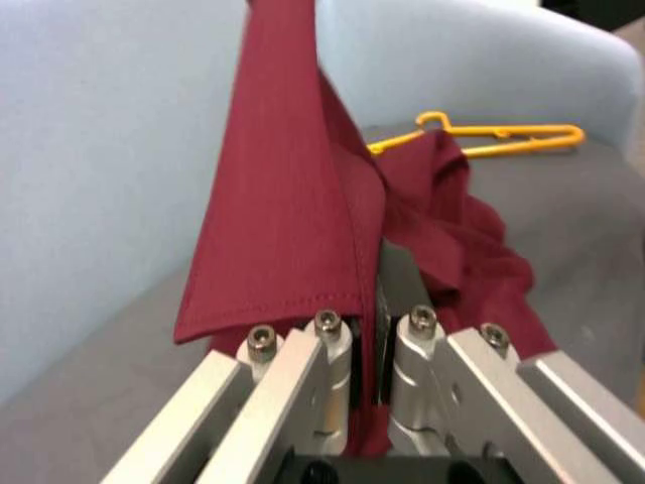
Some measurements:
The point at (x=43, y=112) or the point at (x=198, y=113): which one is farther away from the camera? Answer: the point at (x=198, y=113)
Find the real distance, not the image one, between the point at (x=112, y=135) and the point at (x=29, y=217). Answer: 5.2 inches
If I'm looking through this camera, how far away is the point at (x=29, y=217)? Answer: 16.6 inches
How far away from the viewer does the point at (x=104, y=328) sit? Answer: 17.4 inches
Can you tell how far the point at (x=587, y=174) is from the camera? Answer: 18.3 inches
How far from the camera would you say the point at (x=112, y=135) is? Answer: 19.0 inches
Find the distance between the point at (x=74, y=154) and the camera. Answer: 17.7 inches
